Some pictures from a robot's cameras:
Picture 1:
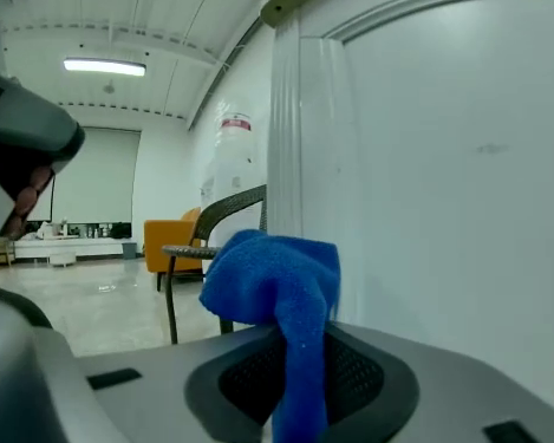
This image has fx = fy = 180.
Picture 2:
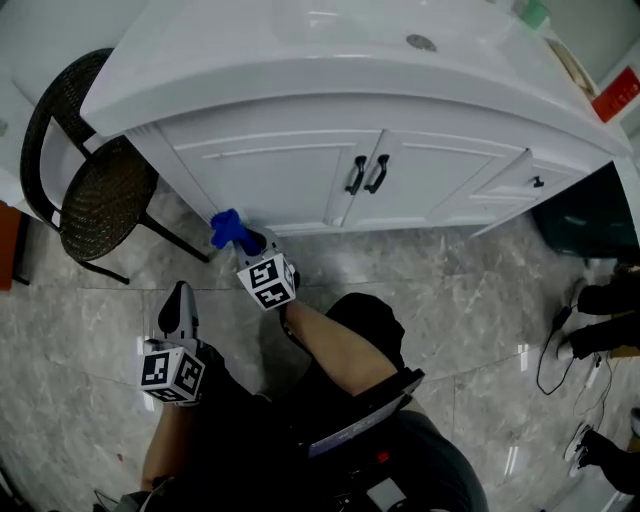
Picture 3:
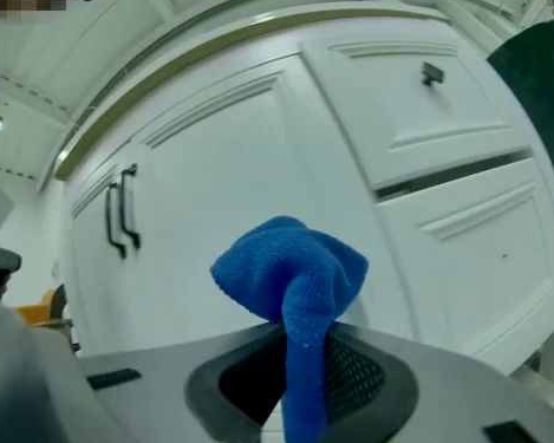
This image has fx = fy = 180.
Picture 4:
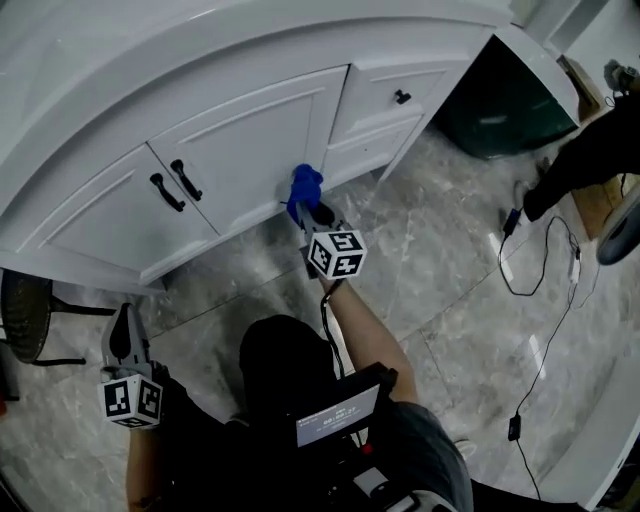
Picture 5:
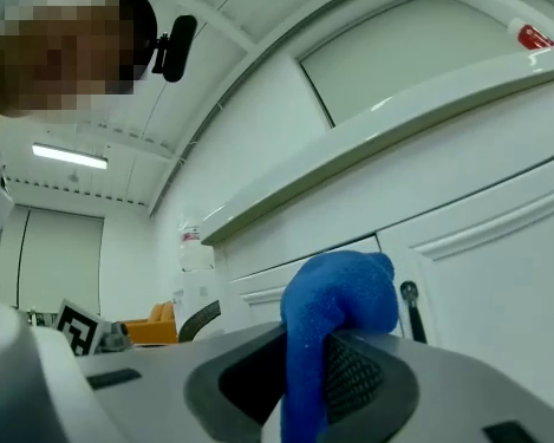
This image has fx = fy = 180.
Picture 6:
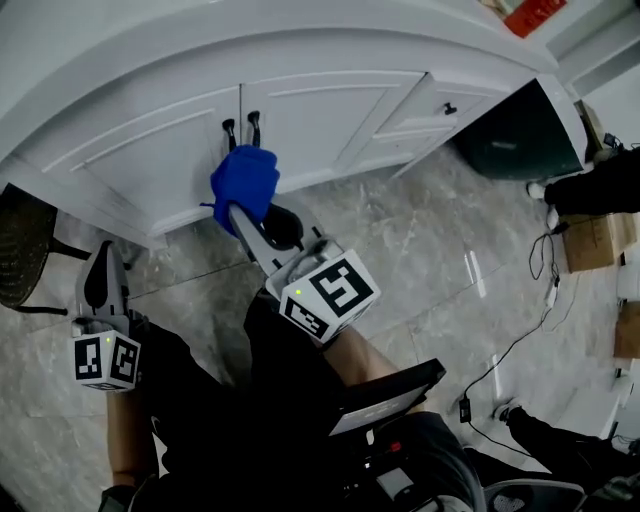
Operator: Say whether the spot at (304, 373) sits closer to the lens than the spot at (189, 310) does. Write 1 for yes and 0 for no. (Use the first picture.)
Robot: 1
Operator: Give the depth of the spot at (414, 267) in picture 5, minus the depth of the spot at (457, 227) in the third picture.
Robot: 1.1 inches
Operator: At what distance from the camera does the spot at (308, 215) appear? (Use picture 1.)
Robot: 5.7 inches
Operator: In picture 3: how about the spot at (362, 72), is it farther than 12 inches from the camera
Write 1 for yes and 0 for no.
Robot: 0
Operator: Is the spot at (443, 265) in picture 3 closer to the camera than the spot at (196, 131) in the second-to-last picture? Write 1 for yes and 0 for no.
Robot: 1
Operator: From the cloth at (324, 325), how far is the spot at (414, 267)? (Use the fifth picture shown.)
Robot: 5.5 inches
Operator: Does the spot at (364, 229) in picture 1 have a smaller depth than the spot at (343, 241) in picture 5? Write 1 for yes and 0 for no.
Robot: 1
